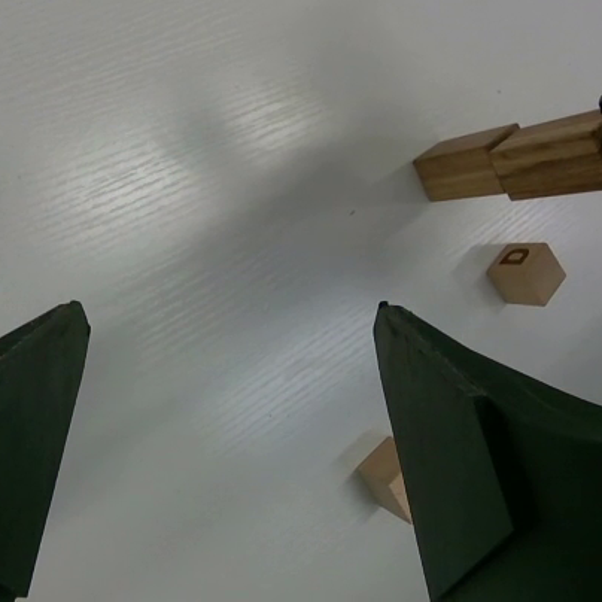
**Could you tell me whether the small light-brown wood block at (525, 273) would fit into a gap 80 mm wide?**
Yes.

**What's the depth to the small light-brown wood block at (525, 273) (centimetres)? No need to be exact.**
36

